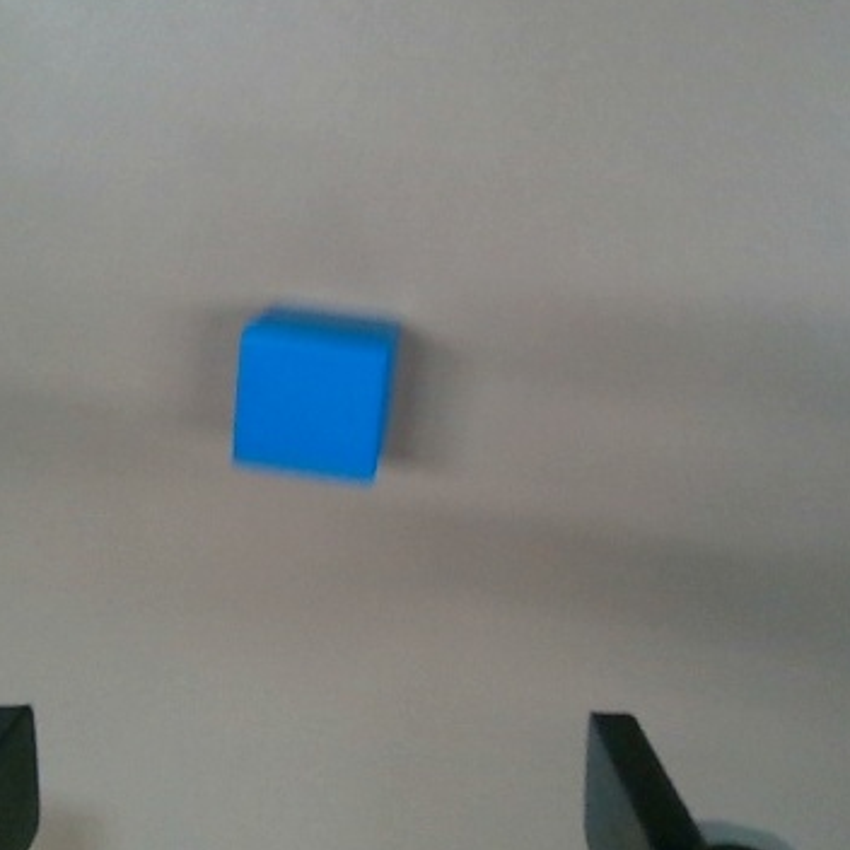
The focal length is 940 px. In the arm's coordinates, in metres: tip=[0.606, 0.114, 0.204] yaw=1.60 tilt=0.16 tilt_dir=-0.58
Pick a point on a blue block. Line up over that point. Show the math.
Blue block: at (315, 373)
Spot straight below the gripper: (397, 419)
Gap right in the picture ≈ -0.022 m
Gap up in the picture ≈ 0.033 m
Picture right, in the arm's axes = (cos(yaw), sin(yaw)) = (cos(1.60), sin(1.60)) = (-0.029, 1.000)
Picture up, in the arm's axes = (-sin(yaw), cos(yaw)) = (-1.000, -0.029)
Move = gap right · picture right + gap up · picture up = -0.022 · (-0.029, 1.000) + 0.033 · (-1.000, -0.029) = (-0.032, -0.023) m
Goal = tip + move = (0.606, 0.114) + (-0.032, -0.023) = (0.574, 0.091) m
Length of the move = √((-0.032)² + (-0.023)²) = 0.039 m
Lined up already (within 0.02 m)? 0.039 ≥ 0.02, so no
